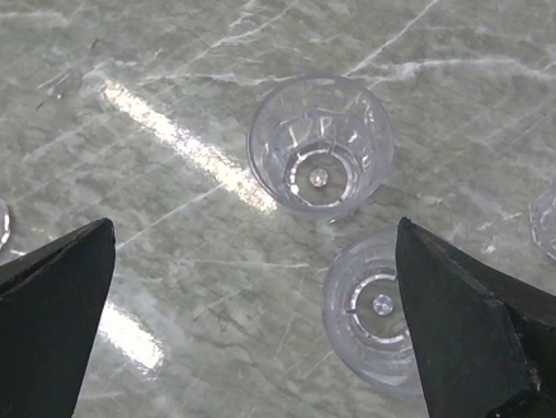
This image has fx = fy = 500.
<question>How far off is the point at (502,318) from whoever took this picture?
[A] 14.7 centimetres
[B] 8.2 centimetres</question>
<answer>B</answer>
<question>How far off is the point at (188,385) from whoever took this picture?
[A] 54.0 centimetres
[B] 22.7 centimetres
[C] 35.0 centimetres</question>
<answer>C</answer>
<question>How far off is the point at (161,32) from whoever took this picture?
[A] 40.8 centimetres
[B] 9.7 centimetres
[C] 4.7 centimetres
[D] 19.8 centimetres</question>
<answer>A</answer>
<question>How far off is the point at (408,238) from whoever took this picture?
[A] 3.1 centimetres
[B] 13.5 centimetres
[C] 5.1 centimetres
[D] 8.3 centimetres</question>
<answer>B</answer>
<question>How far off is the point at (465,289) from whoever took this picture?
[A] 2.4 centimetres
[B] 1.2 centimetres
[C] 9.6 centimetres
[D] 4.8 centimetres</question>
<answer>C</answer>
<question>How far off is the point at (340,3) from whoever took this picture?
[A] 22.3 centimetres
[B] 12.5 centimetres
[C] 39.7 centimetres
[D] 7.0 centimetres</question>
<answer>C</answer>
